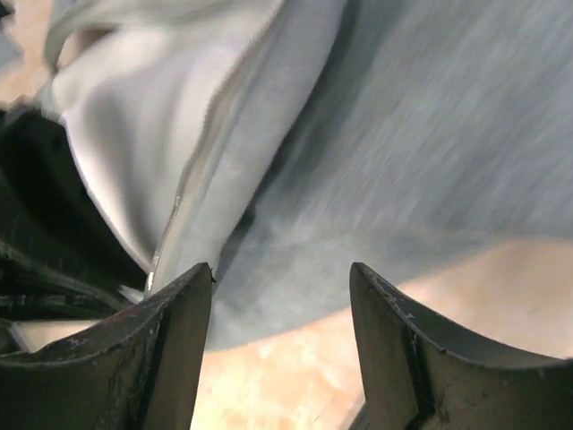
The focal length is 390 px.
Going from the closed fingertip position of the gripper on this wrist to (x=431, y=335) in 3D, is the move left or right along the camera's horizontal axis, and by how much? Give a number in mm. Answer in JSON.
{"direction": "right", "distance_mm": 32}

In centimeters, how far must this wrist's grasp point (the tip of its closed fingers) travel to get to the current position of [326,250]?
7.7

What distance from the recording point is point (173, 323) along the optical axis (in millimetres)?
96

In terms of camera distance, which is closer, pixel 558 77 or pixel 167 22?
pixel 558 77

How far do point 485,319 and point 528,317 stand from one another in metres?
0.02

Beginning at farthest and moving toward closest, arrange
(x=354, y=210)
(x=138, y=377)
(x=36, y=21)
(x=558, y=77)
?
(x=36, y=21)
(x=354, y=210)
(x=558, y=77)
(x=138, y=377)

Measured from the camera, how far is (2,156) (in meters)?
0.17

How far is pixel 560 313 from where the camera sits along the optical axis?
182 mm

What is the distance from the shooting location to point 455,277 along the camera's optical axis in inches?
8.19

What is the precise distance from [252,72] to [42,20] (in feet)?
1.30

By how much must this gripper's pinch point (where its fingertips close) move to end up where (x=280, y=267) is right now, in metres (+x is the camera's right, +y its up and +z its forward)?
(-0.001, -0.011, 0.094)

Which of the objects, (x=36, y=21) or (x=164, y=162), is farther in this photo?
(x=36, y=21)

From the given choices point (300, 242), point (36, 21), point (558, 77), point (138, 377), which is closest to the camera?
point (138, 377)

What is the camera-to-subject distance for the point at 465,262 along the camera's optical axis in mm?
205

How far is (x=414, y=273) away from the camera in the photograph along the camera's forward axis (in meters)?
0.22

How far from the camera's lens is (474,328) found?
0.20 m

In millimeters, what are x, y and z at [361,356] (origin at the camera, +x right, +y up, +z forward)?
(25, -47, 126)

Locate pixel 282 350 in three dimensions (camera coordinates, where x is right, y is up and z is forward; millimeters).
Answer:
(-3, -96, 272)

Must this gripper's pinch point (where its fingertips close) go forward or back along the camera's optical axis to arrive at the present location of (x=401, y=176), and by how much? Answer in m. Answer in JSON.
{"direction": "forward", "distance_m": 0.035}

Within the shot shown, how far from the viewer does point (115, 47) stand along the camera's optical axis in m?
0.29

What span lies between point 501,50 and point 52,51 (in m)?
0.32

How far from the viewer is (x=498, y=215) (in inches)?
6.30

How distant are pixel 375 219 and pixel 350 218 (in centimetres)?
1.3

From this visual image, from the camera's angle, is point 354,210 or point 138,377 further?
point 354,210

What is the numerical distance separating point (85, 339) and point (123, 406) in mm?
18

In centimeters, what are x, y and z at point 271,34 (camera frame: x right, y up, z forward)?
(-0.6, 7.7, 16.6)
